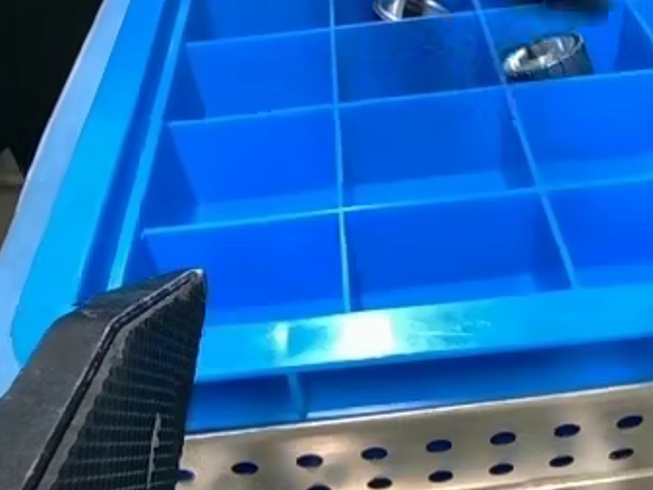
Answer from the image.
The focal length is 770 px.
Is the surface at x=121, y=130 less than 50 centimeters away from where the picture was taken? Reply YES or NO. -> YES
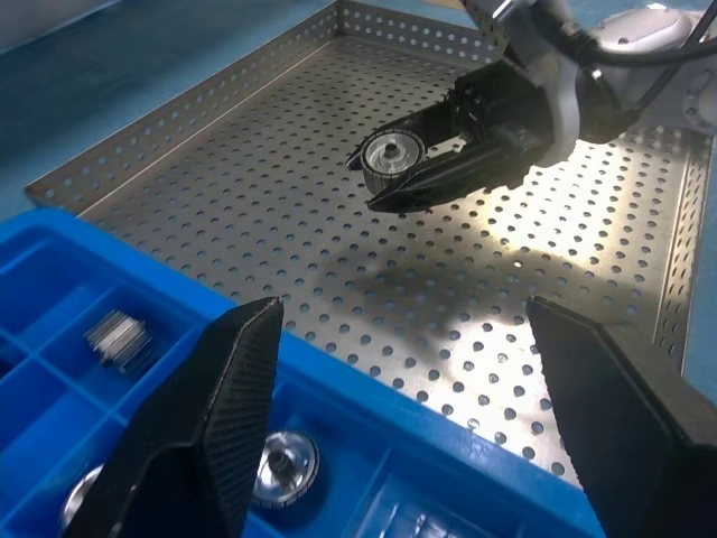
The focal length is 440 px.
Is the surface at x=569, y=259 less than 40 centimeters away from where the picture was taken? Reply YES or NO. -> YES
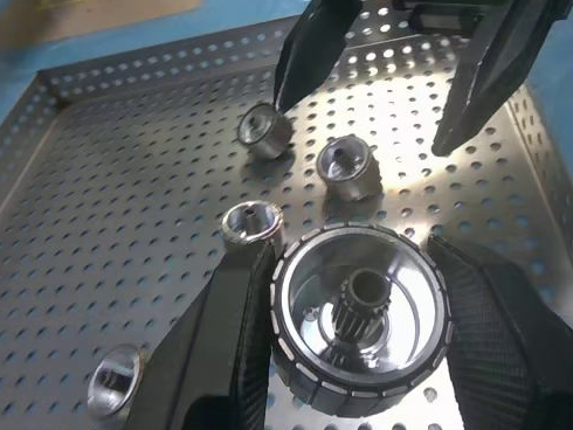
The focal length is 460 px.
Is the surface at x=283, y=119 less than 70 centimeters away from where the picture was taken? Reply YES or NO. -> YES
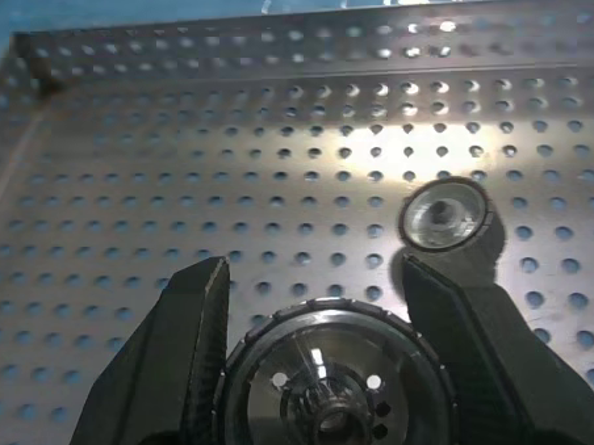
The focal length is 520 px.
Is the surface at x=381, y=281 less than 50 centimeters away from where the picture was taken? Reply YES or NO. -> YES
